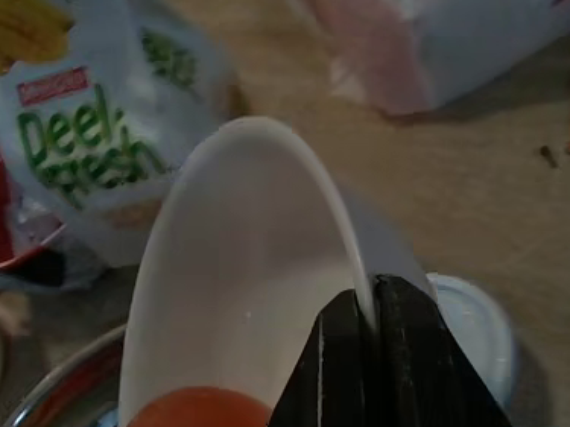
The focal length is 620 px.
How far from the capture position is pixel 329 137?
1.259ft

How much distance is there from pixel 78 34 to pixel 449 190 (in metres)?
0.196

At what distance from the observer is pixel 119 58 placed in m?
0.295

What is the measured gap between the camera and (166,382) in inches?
7.91

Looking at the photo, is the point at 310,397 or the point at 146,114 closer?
the point at 310,397

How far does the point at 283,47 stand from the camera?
0.472 meters

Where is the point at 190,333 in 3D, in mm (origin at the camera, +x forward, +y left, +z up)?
(202, 30, -39)

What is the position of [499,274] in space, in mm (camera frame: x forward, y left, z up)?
(271, -96, -27)

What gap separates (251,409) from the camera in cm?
16.1

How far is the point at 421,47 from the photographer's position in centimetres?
31.3

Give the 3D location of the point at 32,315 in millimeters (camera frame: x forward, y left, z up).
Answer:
(416, 167, -67)

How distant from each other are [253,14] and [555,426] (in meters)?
0.414

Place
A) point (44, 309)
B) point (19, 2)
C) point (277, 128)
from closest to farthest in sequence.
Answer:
point (277, 128)
point (19, 2)
point (44, 309)

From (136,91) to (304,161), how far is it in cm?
18.6

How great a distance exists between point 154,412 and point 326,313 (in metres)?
0.082

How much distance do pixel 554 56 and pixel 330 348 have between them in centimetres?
30.0

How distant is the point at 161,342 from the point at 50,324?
230 millimetres

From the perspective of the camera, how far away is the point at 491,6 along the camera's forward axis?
29.7 centimetres

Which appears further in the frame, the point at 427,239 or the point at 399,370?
the point at 427,239

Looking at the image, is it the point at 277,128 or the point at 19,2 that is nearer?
the point at 277,128

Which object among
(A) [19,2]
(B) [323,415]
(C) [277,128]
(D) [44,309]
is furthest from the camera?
(D) [44,309]

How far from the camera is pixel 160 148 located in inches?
11.40

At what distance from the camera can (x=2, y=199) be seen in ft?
1.388
